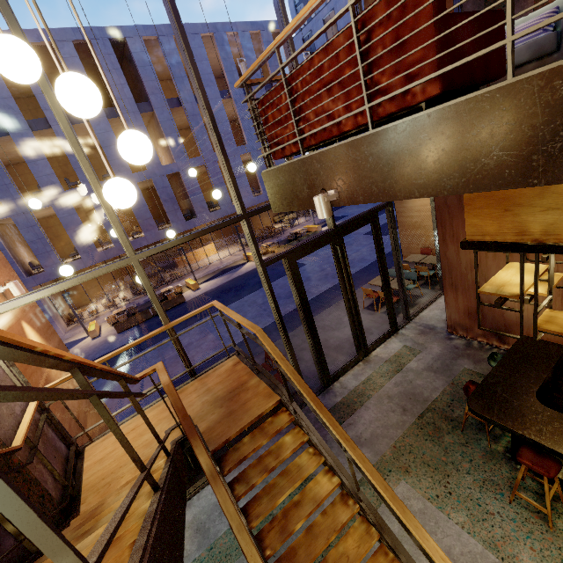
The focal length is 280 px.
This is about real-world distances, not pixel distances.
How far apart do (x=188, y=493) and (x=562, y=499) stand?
234 inches

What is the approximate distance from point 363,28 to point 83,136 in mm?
23953

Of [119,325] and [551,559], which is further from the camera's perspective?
[119,325]

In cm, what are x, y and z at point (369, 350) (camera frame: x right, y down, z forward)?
(242, 189, 770)

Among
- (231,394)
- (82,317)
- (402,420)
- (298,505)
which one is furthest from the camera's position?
(82,317)

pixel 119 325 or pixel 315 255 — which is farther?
pixel 315 255

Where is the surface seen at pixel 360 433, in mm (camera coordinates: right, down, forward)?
(1579, 3043, 5645)

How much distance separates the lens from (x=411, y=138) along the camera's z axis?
85.5 inches

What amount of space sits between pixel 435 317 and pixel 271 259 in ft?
18.6

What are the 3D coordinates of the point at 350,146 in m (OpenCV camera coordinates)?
(0.65, -1.27, 2.65)

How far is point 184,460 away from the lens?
3467 mm

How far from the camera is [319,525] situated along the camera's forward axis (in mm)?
3162

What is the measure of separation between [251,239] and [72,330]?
19220 mm

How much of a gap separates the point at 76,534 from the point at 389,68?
4568 millimetres

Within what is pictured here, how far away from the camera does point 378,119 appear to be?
8.18 feet

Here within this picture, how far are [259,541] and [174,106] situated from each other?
77.4 feet

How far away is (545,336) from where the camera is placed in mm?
5668

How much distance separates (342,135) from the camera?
2.96 meters

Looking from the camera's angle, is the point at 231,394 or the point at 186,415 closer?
the point at 186,415

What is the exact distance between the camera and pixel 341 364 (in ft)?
25.0

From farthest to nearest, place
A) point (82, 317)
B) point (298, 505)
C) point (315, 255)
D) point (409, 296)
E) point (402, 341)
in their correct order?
point (82, 317) → point (315, 255) → point (409, 296) → point (402, 341) → point (298, 505)

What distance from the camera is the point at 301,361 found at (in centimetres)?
828

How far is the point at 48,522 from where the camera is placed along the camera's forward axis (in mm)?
730
